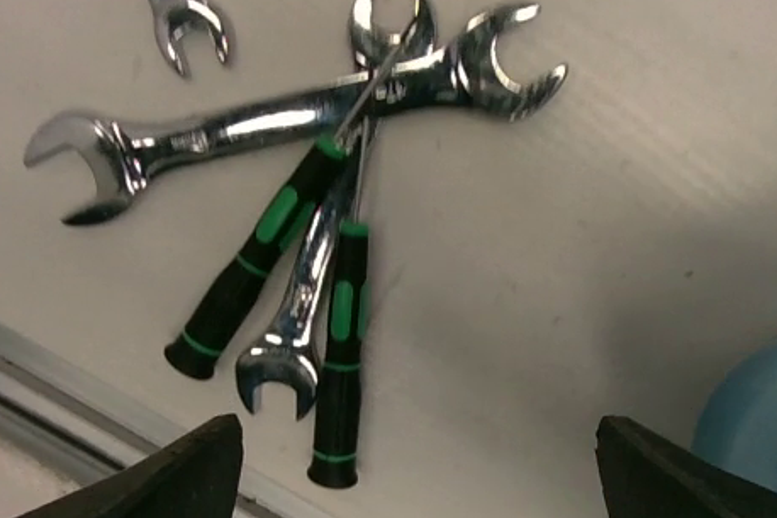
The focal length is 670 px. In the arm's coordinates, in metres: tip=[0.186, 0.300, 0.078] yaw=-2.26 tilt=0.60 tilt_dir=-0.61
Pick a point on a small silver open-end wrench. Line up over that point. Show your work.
Small silver open-end wrench: pixel (178, 9)
Going straight down, the gripper lands at: (435, 331)
Offset right in the picture ~ -0.083 m
Offset up in the picture ~ 0.109 m
Picture right, in the arm's axes = (cos(yaw), sin(yaw)) = (cos(-2.26), sin(-2.26)) = (-0.636, -0.772)
Picture up, in the arm's axes = (-sin(yaw), cos(yaw)) = (0.772, -0.636)
Move = offset right * picture right + offset up * picture up = -0.083 * (-0.636, -0.772) + 0.109 * (0.772, -0.636) = (0.137, -0.005) m
New position = tip + move = (0.186, 0.300) + (0.137, -0.005) = (0.323, 0.295) m
Length of the move = sqrt(0.137**2 + (-0.005)**2) = 0.137 m
Lined up already (within 0.02 m)? 0.137 >= 0.02, so no
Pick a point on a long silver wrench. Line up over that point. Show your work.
Long silver wrench: pixel (462, 73)
Going straight down, the gripper lands at: (435, 331)
Offset right in the picture ~ 0.009 m
Offset up in the picture ~ 0.088 m
Picture right, in the arm's axes = (cos(yaw), sin(yaw)) = (cos(-2.26), sin(-2.26)) = (-0.636, -0.772)
Picture up, in the arm's axes = (-sin(yaw), cos(yaw)) = (0.772, -0.636)
Move = offset right * picture right + offset up * picture up = 0.009 * (-0.636, -0.772) + 0.088 * (0.772, -0.636) = (0.062, -0.063) m
New position = tip + move = (0.186, 0.300) + (0.062, -0.063) = (0.248, 0.237) m
Length of the move = sqrt(0.062**2 + (-0.063)**2) = 0.088 m
Lined up already (within 0.02 m)? 0.088 >= 0.02, so no
